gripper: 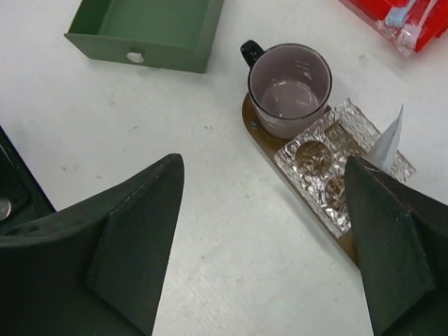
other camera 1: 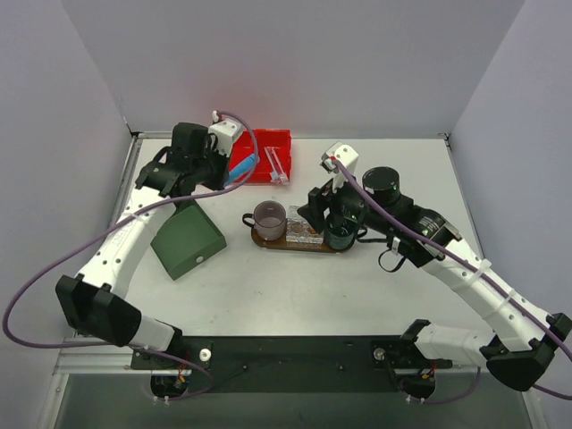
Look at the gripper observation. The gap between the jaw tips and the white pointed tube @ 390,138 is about 17 cm.
